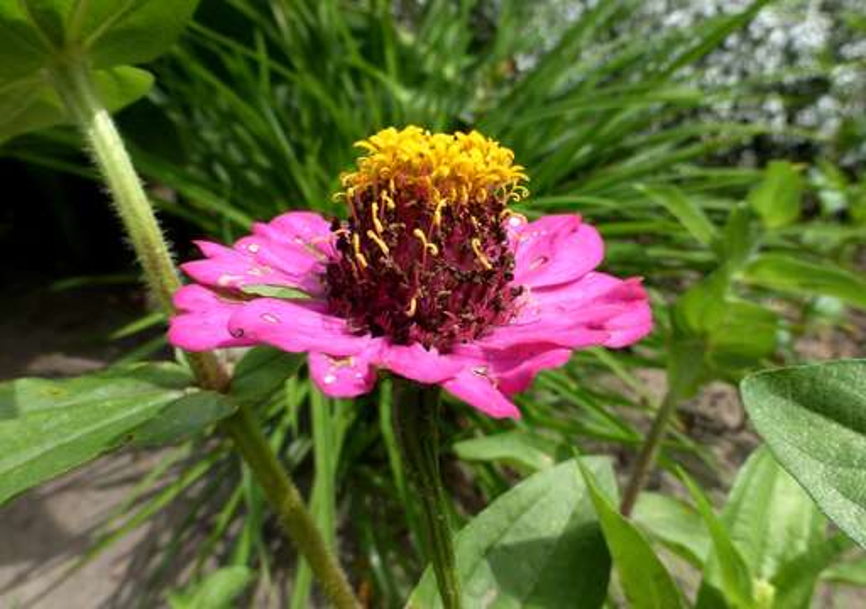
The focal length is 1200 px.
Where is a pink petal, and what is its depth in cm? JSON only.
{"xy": [579, 315], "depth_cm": 15.4}
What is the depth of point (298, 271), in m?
0.17
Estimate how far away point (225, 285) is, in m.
0.16
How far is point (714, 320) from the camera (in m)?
0.21
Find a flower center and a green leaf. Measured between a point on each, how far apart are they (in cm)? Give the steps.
Flower center: at (427, 239), depth ~ 16.7 cm
Green leaf: at (770, 516), depth ~ 18.6 cm
Difference in the image plane ~ 6.8 cm
Depth difference = 18.6 - 16.7 = 1.9 cm
Straight-line distance = sqrt(difference in the image plane**2 + depth difference**2) = sqrt(6.8**2 + 1.9**2) = 7.1 cm
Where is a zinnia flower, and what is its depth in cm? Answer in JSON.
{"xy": [416, 279], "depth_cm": 16.2}
